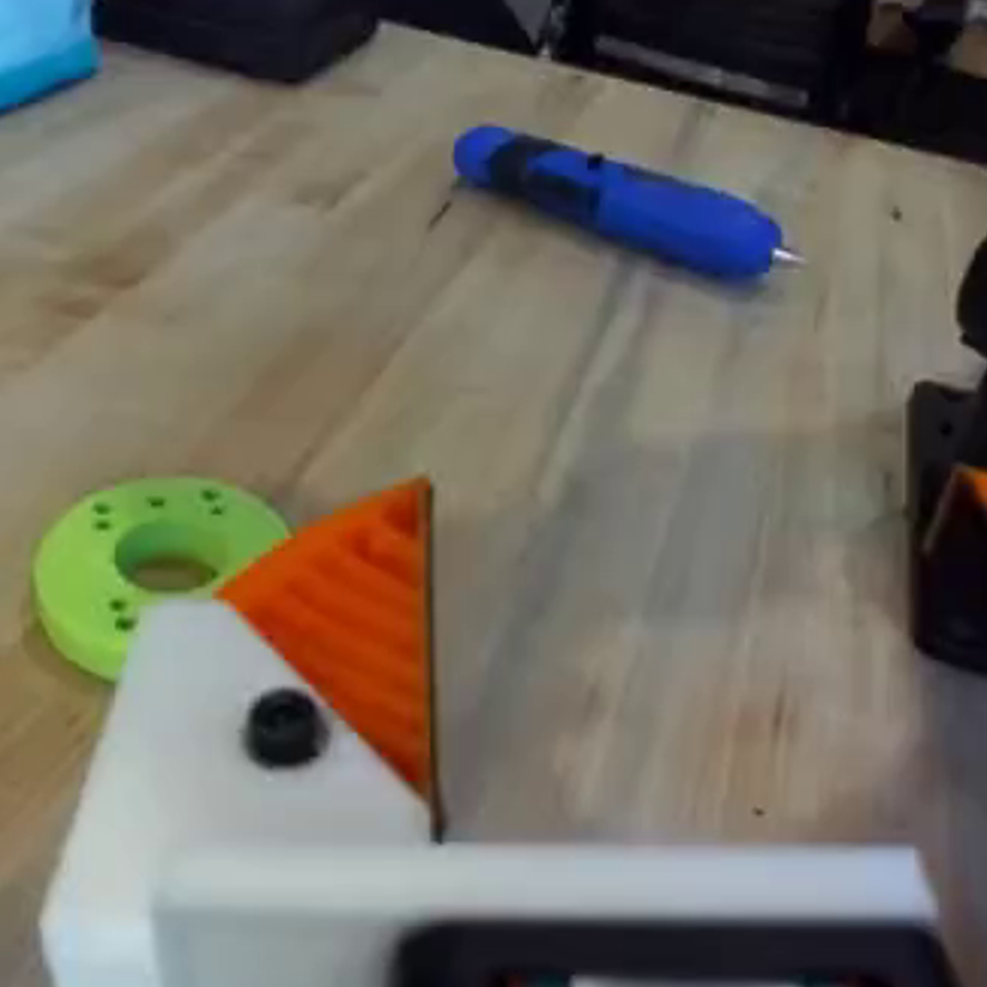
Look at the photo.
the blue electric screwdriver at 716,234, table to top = 0.04m
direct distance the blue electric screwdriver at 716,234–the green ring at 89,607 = 0.42m
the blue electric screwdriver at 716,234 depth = 0.62m
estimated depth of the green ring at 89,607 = 0.35m
